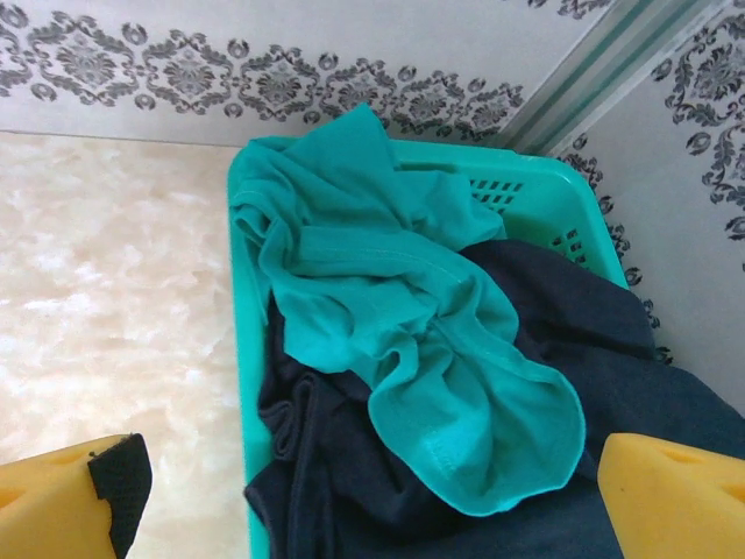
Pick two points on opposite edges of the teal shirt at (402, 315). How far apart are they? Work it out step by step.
Physical size ≈ 10.2 cm
Edge pixels: (299, 360), (489, 278)
Apparent size = √((489 - 299)² + (360 - 278)²) = 207 px
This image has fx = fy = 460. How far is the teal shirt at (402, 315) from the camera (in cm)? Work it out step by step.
Depth = focal length · physical size / apparent size = 460 · 10.2 / 207 = 22.7 cm
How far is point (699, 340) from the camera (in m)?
0.285
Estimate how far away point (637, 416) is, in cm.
21.5
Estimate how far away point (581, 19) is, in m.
0.311
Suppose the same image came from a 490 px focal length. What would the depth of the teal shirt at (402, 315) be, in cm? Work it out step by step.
Depth = focal length · physical size / apparent size = 490 · 10.2 / 207 = 24.1 cm
